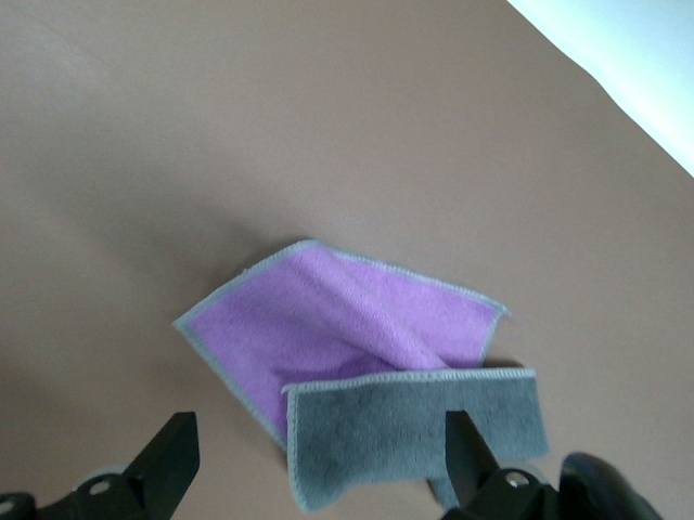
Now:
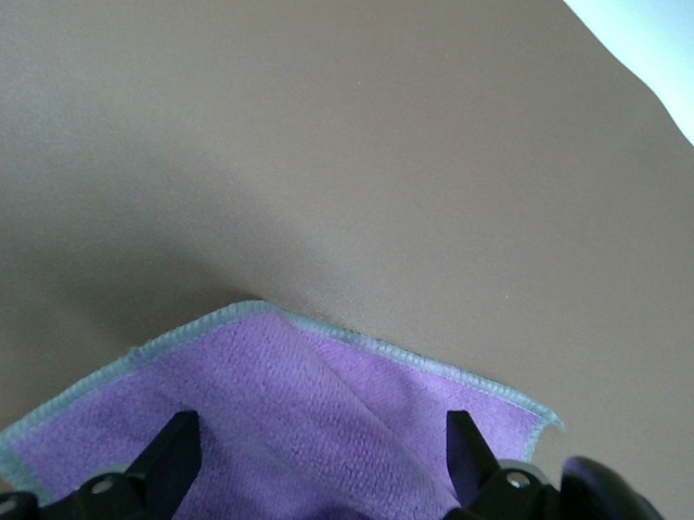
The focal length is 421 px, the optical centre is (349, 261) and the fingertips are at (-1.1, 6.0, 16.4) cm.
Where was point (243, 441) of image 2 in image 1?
[308, 320]
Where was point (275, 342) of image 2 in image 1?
[323, 262]
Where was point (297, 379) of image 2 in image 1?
[337, 281]
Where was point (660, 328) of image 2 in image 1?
[591, 251]
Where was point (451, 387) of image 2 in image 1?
[436, 291]
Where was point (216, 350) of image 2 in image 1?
[291, 267]
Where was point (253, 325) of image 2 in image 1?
[310, 253]
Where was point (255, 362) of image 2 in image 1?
[313, 273]
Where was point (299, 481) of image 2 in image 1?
[342, 343]
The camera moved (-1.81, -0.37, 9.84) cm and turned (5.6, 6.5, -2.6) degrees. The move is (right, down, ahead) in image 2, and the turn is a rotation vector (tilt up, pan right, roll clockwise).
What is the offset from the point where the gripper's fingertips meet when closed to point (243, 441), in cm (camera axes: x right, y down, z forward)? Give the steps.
In image 1: (308, 320)
Lens distortion: small
Corrected for the turn = (308, 320) rotated by (-5.6, -6.5, 2.6) degrees = (254, 361)
Shift in y = 361 - 441 = -80 px
Pixels from centre = 361 - 261 = 100 px
Depth = (focal length * move down - pixels from centre * move ahead) / shift = (421 * (-0.37) - 100 * 9.84) / (-80) = (-155.77 - 984) / (-80) = -1139.77 / (-80) = 14.2 cm
Right of the camera = (x - centre x) * depth / focal length = (243 - 349) * 14.2 / 421 = -3.6 cm
Down from the camera = (y - centre y) * depth / focal length = (441 - 261) * 14.2 / 421 = 6.1 cm
Offset = (right, down, depth) - fingertips = (-3.6, 6.1, 14.2) - (-1.1, 6.0, 16.4) = (-2.5, 0.1, -2.2) cm
Between the fingers? maybe
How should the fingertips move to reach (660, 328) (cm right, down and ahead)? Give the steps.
In image 1: (591, 251)
Lens distortion: small
Corrected for the turn = (591, 251) rotated by (-5.6, -6.5, 2.6) degrees = (531, 301)
Shift in x = 531 - 660 = -129 px
Pixels from centre = 531 - 349 = 182 px
Depth = (focal length * move right - pixels from centre * move ahead) / shift = (421 * (-1.81) - 182 * 9.84) / (-129) = (-762.01 - 1790.88) / (-129) = -2552.89 / (-129) = 19.8 cm
Right of the camera ≈ 14.8 cm
Down from the camera ≈ 3.2 cm
Offset = (right, down, depth) - fingertips = (14.8, 3.2, 19.8) - (-1.1, 6.0, 16.4) = (15.9, -2.8, 3.4) cm
Between the fingers? no
